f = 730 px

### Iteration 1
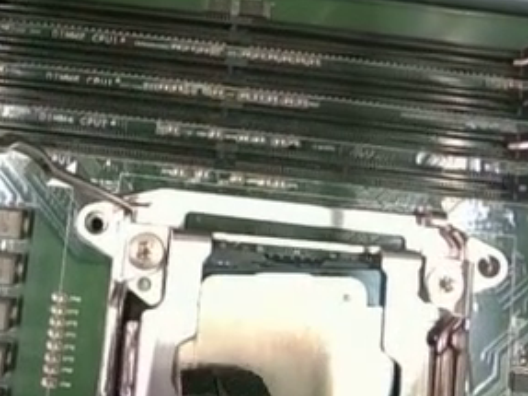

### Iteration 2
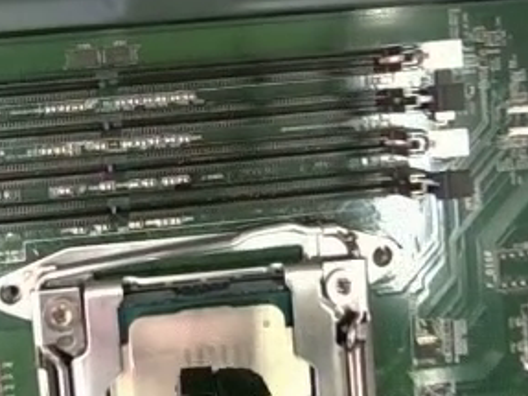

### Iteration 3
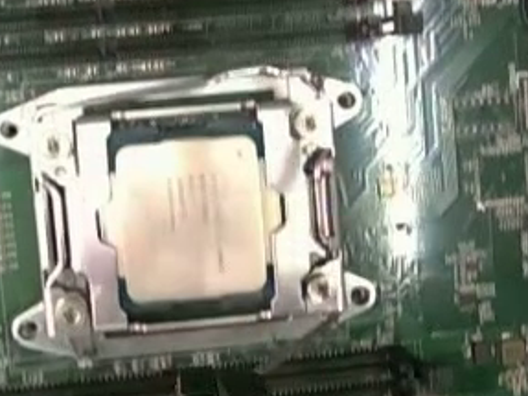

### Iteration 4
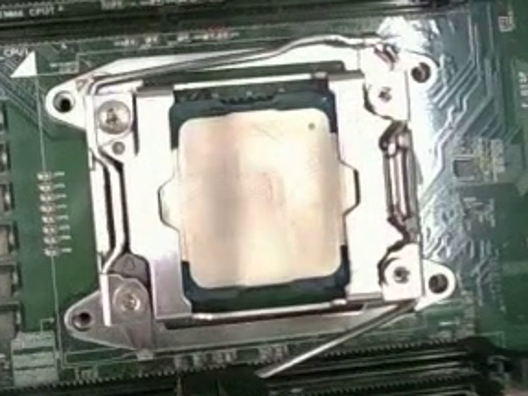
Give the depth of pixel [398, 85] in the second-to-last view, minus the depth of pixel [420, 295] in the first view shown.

3.6 cm

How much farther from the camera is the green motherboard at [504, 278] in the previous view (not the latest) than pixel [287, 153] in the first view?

5.1 cm

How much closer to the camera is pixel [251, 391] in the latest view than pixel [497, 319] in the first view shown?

3.6 cm

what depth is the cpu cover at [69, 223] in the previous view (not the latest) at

19.4 cm

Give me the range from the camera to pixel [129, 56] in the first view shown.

17.1 cm

